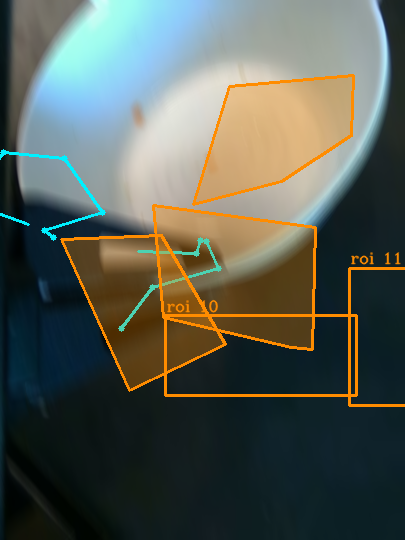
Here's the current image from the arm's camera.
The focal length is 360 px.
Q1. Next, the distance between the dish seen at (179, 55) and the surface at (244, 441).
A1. They're about 191 mm apart.

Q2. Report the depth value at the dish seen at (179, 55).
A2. Roughly 164 mm from the viewpoint.

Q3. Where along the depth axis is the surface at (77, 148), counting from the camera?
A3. It's 158 mm away.

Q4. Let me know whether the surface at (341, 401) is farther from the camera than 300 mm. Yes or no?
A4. No.

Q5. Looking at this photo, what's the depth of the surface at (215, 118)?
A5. Estimated at 167 mm.

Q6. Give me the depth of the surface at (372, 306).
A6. Estimated at 181 mm.

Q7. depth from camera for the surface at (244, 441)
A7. About 189 mm from the camera.

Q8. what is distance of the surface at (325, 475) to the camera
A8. About 177 mm.

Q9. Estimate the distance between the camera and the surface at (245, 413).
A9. It's 190 mm away.

